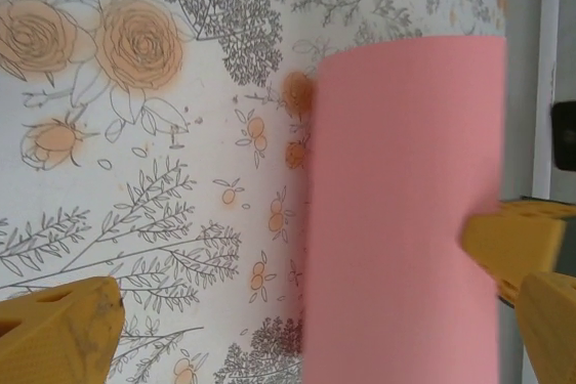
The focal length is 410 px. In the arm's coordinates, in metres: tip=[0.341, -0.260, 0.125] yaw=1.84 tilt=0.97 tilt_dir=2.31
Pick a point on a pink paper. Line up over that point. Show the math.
Pink paper: pixel (402, 307)
Spot straight below the gripper: (96, 223)
Offset right in the picture ≈ 0.097 m
Offset up in the picture ≈ -0.047 m
Picture right, in the arm's axes = (cos(yaw), sin(yaw)) = (cos(1.84), sin(1.84)) = (-0.266, 0.964)
Picture up, in the arm's axes = (-sin(yaw), cos(yaw)) = (-0.964, -0.266)
Move = offset right * picture right + offset up * picture up = 0.097 * (-0.266, 0.964) + (-0.047) * (-0.964, -0.266) = (0.020, 0.106) m
Target = tip + move = (0.341, -0.260) + (0.020, 0.106) = (0.361, -0.154) m
Length of the move = sqrt(0.020^2 + 0.106^2) = 0.108 m
Lined up already (within 0.02 m)? 0.108 >= 0.02, so no
